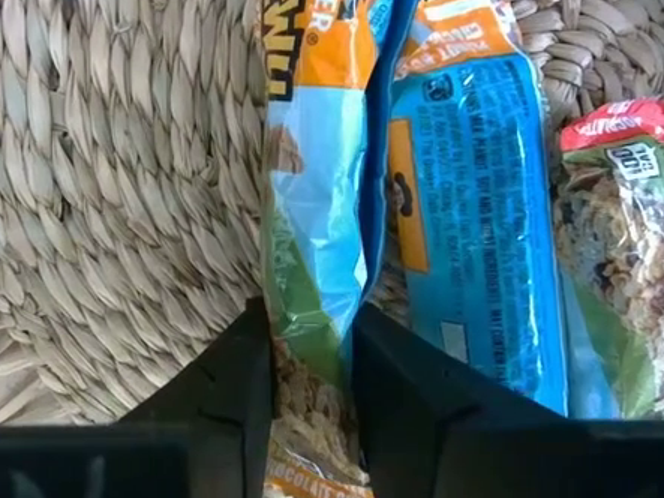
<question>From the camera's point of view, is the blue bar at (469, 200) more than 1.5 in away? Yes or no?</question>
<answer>yes</answer>
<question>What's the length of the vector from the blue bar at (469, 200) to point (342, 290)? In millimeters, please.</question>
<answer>29</answer>
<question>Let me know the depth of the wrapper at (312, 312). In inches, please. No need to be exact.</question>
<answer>3</answer>
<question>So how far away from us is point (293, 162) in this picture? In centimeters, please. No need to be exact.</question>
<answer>8</answer>
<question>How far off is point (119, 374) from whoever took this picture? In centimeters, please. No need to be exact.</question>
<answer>11</answer>
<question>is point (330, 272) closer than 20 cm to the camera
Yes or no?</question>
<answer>yes</answer>
